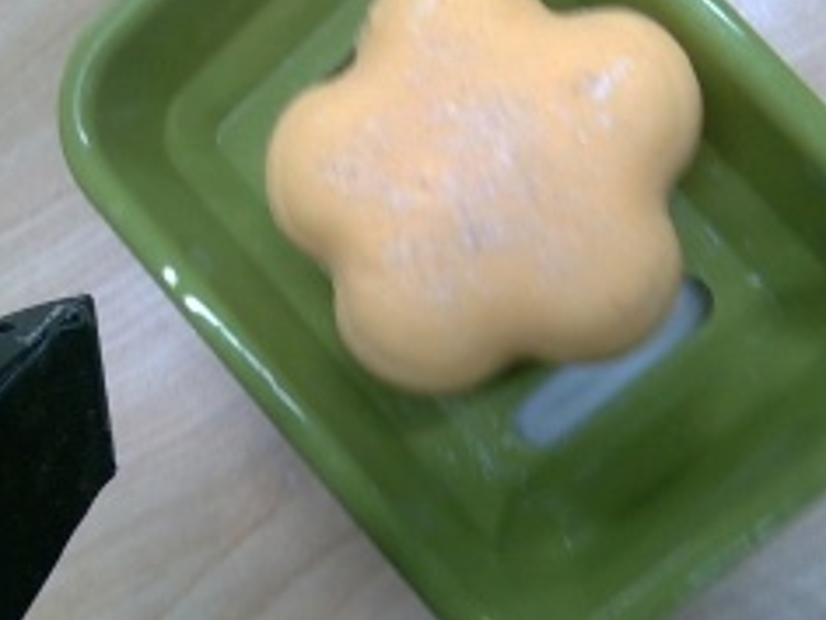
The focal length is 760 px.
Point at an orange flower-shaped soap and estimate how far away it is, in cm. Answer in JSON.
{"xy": [481, 159], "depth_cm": 11.0}
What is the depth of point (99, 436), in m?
0.089
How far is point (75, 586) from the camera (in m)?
0.169
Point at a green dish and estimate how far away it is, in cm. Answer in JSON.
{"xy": [551, 541], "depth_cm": 13.5}
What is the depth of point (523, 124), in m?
0.109
